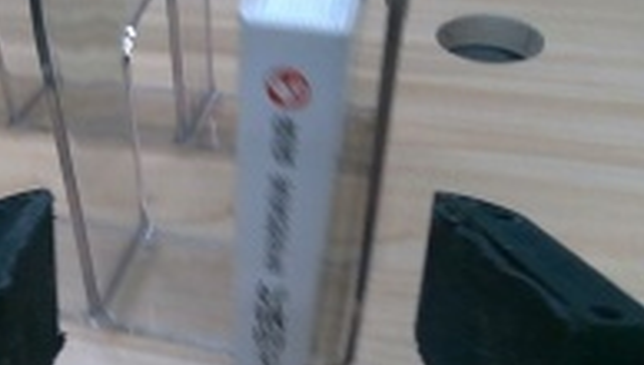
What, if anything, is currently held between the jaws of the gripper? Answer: Nothing is being held.
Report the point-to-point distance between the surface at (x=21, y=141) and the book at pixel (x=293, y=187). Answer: ~22.1 cm
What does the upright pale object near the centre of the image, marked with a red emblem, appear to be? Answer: It appears to be a book with its spine facing the camera.
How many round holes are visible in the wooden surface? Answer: There is one round hole visible.
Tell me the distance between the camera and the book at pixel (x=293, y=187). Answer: ~12.5 cm
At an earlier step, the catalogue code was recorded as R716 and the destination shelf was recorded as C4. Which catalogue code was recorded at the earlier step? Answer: R716
